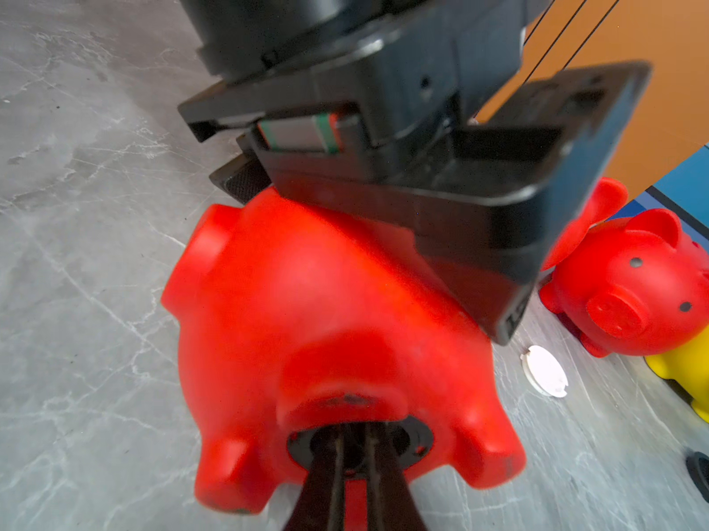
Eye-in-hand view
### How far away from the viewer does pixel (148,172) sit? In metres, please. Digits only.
0.194

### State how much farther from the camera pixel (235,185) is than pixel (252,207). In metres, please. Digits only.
0.048

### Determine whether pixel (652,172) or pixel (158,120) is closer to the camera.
pixel (158,120)

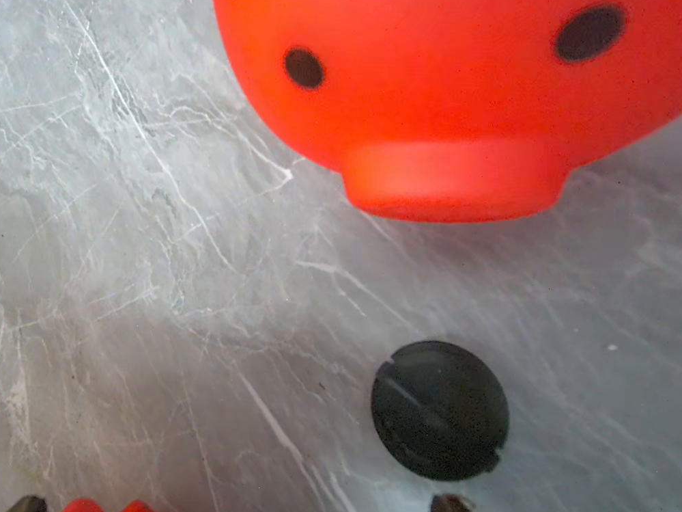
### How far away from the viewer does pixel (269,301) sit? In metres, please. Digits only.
0.155

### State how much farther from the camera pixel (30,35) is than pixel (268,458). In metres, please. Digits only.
0.054

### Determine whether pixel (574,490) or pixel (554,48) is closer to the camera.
pixel (554,48)

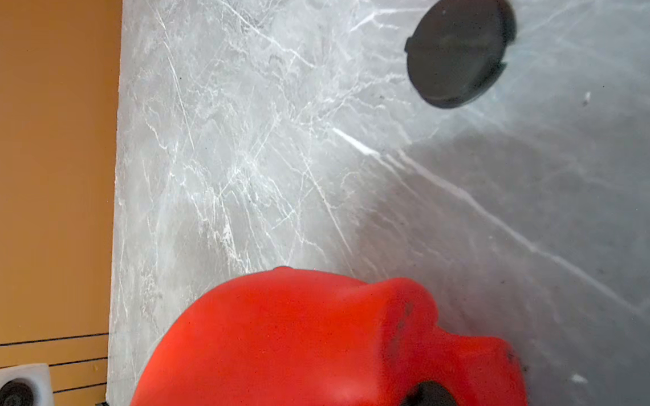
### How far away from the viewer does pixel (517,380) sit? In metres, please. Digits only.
0.116

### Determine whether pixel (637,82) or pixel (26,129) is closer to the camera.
pixel (637,82)

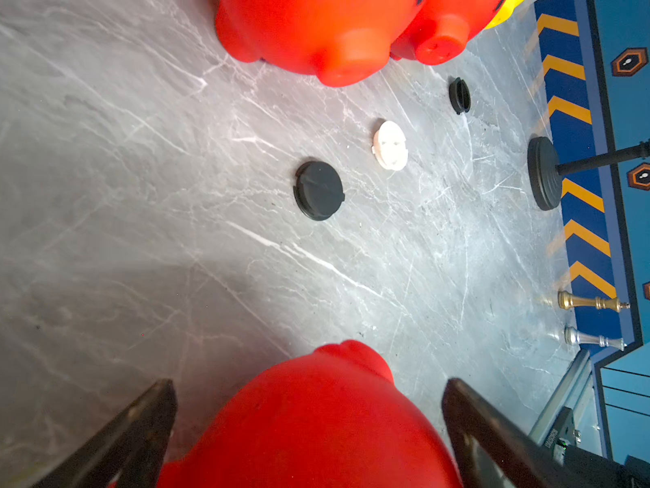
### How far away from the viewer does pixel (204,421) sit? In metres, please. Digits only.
0.124

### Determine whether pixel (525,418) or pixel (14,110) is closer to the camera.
pixel (14,110)

